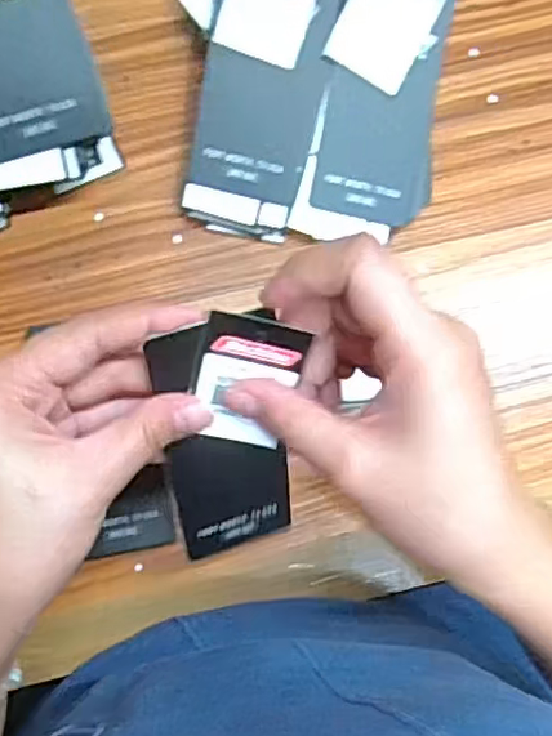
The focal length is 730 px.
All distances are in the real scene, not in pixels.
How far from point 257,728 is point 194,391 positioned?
4.73 inches

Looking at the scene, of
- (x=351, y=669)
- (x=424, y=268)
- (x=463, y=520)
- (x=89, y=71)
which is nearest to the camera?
(x=463, y=520)

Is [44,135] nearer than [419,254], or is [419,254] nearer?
[44,135]

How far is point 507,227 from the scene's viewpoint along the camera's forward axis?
1.269 ft

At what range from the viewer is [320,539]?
0.355 metres

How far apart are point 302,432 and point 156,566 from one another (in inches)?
5.35

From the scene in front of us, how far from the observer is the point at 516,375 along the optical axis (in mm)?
376

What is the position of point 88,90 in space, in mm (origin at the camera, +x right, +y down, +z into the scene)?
(-81, -115, 339)

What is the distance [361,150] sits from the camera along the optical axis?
0.363 meters

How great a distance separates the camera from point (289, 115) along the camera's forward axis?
0.357m

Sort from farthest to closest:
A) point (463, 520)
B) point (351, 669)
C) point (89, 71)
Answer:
point (89, 71) > point (351, 669) > point (463, 520)

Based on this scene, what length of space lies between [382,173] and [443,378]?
16.7 centimetres

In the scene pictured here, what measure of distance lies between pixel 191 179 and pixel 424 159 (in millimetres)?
113

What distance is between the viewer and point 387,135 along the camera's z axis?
0.364 m

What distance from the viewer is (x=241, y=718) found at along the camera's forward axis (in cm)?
23.6

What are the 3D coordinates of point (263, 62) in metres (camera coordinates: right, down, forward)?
(-0.006, -0.131, 0.353)

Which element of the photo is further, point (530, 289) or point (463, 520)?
point (530, 289)

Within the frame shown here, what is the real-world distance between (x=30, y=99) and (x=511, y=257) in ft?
0.774

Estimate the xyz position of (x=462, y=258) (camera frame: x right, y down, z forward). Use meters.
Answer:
(0.093, -0.052, 0.382)

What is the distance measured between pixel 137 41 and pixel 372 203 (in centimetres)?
13.5

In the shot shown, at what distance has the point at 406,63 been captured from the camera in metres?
0.362

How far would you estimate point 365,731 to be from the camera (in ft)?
0.723

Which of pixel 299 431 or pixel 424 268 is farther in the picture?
pixel 424 268
